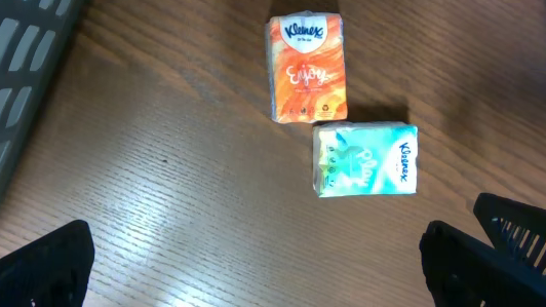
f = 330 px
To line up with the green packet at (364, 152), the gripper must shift right.
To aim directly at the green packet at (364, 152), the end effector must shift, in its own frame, down.
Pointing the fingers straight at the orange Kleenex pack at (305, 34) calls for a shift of 0.04 m right and 0.03 m up.
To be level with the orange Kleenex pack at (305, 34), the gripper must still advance 0.16 m.
